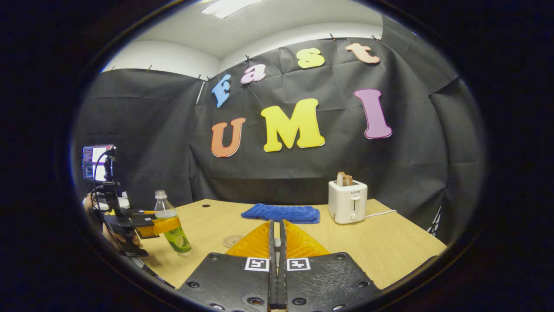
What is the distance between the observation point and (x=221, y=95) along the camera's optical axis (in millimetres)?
1076

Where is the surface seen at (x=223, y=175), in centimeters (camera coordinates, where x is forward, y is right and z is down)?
(90.6, -37.4, 13.0)

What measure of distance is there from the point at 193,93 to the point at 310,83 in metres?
1.274

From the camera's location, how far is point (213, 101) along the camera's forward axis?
1116 millimetres

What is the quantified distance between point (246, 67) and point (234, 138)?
0.824 metres

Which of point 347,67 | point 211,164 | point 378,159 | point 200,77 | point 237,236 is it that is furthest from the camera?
point 200,77

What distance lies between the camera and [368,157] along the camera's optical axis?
22.16 inches

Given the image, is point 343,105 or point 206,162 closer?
point 343,105

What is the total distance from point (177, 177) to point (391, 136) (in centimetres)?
149.3

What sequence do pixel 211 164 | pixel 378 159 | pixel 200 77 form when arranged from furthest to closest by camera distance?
pixel 200 77 > pixel 211 164 > pixel 378 159

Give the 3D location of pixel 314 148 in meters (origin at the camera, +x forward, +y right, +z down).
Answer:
(0.690, 0.185, -0.059)

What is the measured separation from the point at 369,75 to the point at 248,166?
0.993 m

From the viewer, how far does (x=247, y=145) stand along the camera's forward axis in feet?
2.818

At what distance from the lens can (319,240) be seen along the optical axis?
1.132 feet

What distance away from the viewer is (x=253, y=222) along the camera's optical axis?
53.2cm

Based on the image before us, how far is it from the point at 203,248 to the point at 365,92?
1005 millimetres

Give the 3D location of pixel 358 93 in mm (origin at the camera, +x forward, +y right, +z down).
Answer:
(563, 417, -387)

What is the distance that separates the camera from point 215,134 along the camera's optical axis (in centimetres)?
99.4

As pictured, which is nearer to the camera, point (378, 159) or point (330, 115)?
point (378, 159)

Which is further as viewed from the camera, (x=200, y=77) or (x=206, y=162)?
(x=200, y=77)

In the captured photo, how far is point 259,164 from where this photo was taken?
2.646 ft

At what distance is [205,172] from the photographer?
0.989 metres

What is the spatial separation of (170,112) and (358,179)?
1606mm
